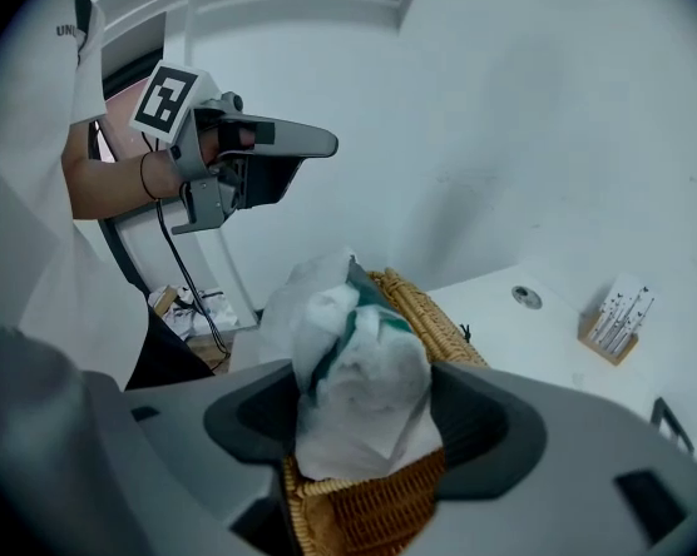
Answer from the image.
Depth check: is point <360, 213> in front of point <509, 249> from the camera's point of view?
no
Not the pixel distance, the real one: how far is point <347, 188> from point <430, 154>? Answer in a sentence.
I'd say 40.7cm.
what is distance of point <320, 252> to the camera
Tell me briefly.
Roughly 104.7cm from the viewpoint.
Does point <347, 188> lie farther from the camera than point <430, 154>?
yes
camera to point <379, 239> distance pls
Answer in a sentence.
Its depth is about 103.6cm.
